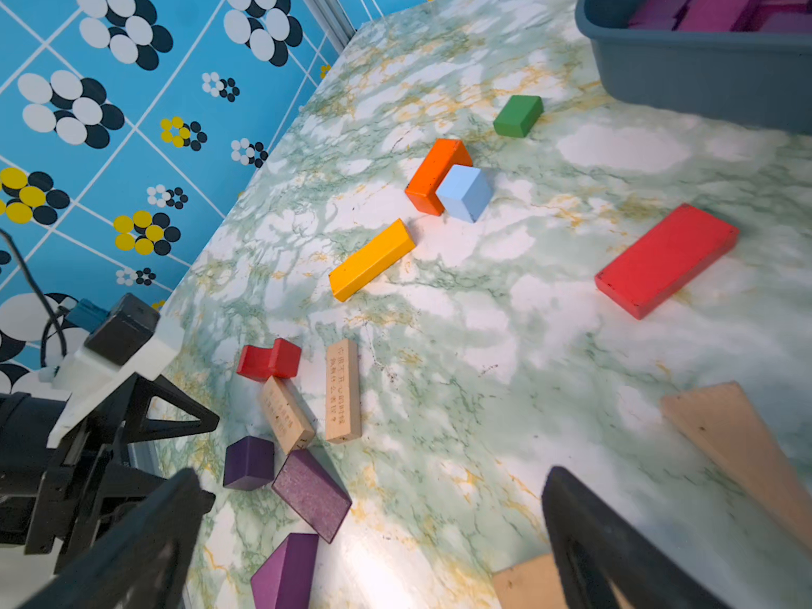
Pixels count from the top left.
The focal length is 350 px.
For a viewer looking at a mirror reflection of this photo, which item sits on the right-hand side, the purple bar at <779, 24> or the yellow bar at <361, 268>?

The yellow bar

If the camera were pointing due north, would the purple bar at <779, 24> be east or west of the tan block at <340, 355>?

East

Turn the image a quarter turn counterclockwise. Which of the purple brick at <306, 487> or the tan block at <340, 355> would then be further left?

The tan block

